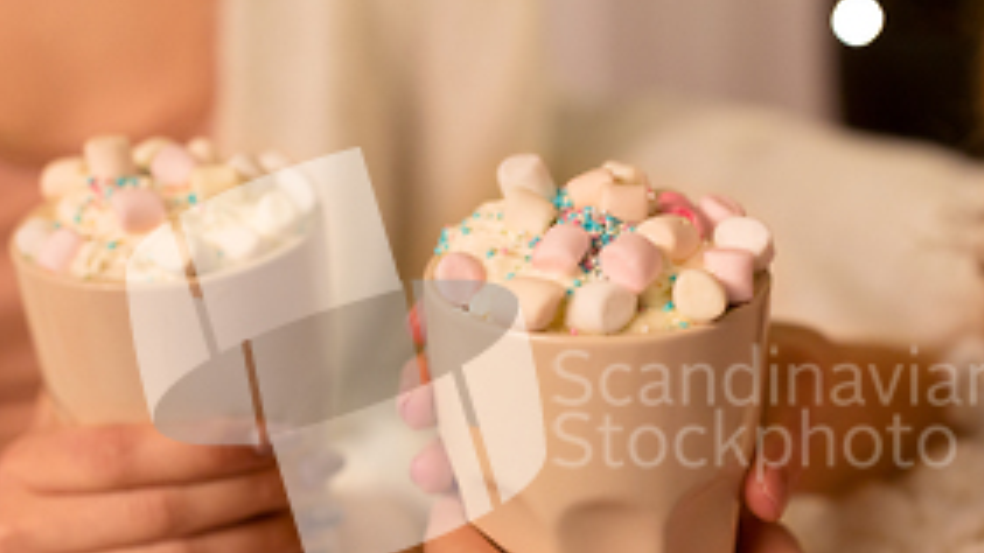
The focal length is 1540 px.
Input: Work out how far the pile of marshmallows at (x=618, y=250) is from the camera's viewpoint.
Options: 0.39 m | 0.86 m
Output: 0.39 m
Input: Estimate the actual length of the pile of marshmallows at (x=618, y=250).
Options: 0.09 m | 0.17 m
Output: 0.09 m
